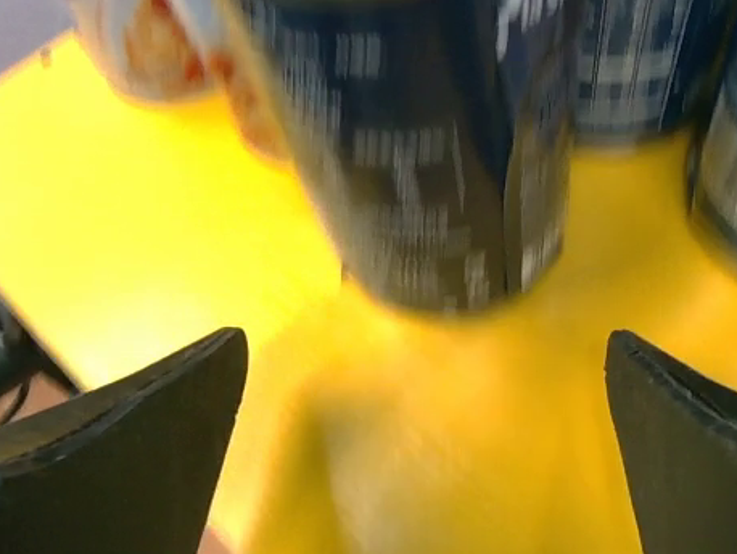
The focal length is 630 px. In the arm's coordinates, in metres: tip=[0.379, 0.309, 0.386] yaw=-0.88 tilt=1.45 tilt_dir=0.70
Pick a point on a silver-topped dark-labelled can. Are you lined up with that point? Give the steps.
Silver-topped dark-labelled can: pixel (411, 10)
Where the gripper would land if lowered straight down: (432, 380)
Error right in the picture ~ 0.006 m, ignoring height (the point only appears left of the landing spot because of the viewpoint)
Error up in the picture ~ 0.016 m
Picture right, in the arm's axes = (cos(yaw), sin(yaw)) = (cos(-0.88), sin(-0.88)) = (0.637, -0.771)
Picture up, in the arm's axes = (-sin(yaw), cos(yaw)) = (0.771, 0.637)
Move = error right * picture right + error up * picture up = 0.006 * (0.637, -0.771) + 0.016 * (0.771, 0.637) = (0.016, 0.006) m
New position = tip + move = (0.379, 0.309) + (0.016, 0.006) = (0.395, 0.315) m
Length of the move = sqrt(0.016**2 + 0.006**2) = 0.017 m
Lined up (within 0.02 m)? 0.017 < 0.02, so yes
